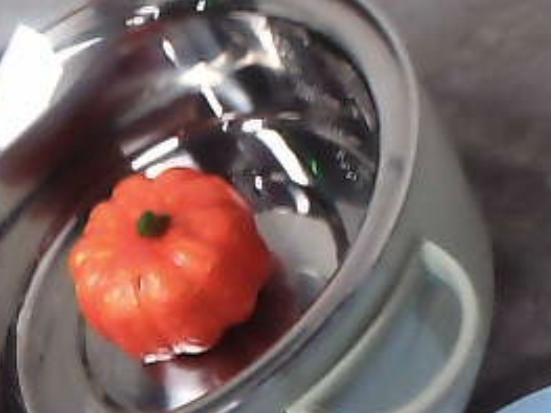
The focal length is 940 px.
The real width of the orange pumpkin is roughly 8.0 cm.
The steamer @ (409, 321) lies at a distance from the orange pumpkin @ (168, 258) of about 10.6 cm.
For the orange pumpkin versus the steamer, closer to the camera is the steamer.
